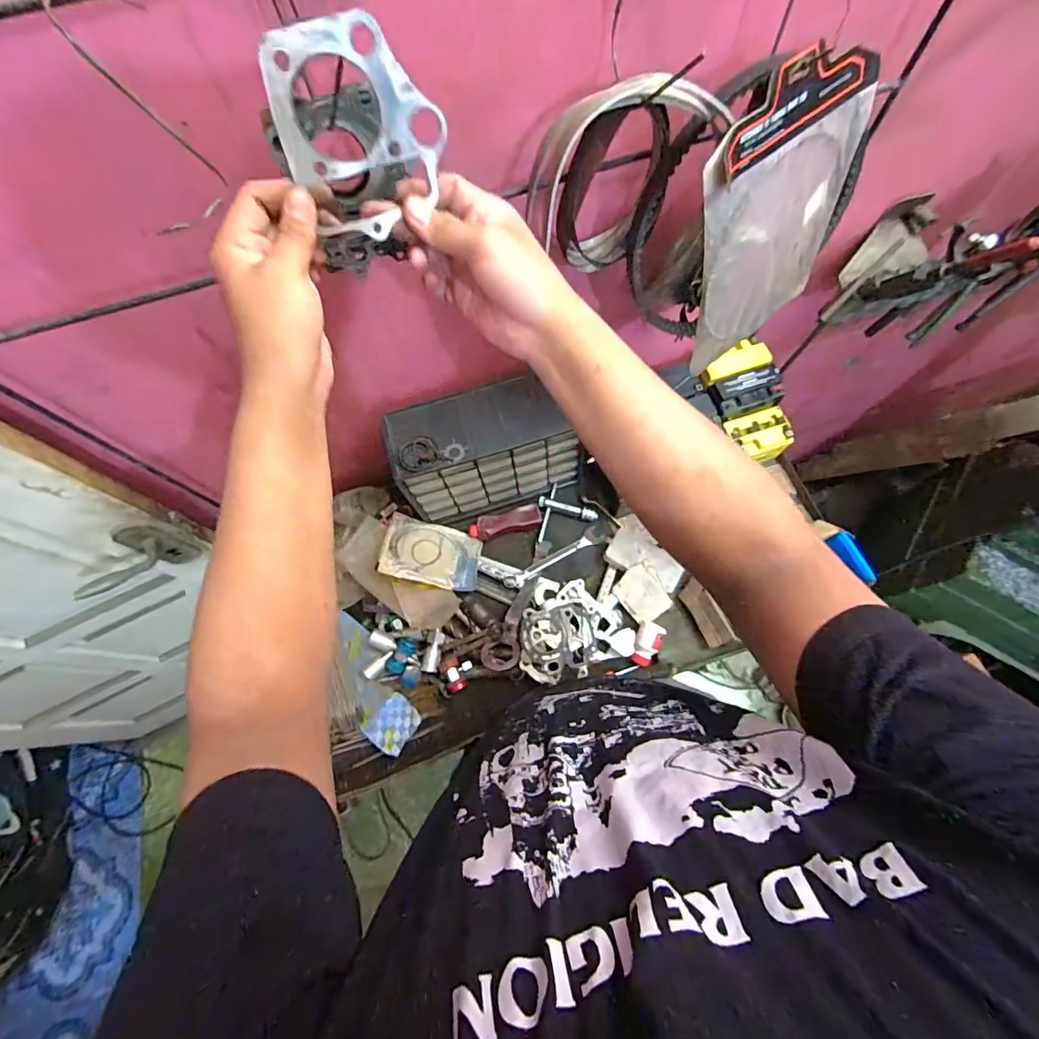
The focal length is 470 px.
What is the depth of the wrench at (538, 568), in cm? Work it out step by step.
Edge pixels: (500, 579), (606, 537)
Physical size across the view ≈ 20.3 cm
Size in pixels = √((606 − 500)² + (579 − 537)²) = 114 px
Depth = focal length × physical size / size in pixels = 470 × 20.3 / 114 = 83.7 cm
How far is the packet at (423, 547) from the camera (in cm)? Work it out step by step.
Edge pixels: (382, 542), (478, 570)
Physical size across the view ≈ 17.1 cm
Size in pixels = √((478 − 382)² + (570 − 542)²) = 100 px
Depth = focal length × physical size / size in pixels = 470 × 17.1 / 100 = 80.4 cm
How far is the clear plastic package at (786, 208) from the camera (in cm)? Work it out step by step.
Edge pixels: (803, 50), (703, 371)
Physical size across the view ≈ 34.2 cm
Size in pixels = √((803 − 703)² + (371 − 50)²) = 336 px
Depth = focal length × physical size / size in pixels = 470 × 34.2 / 336 = 47.8 cm
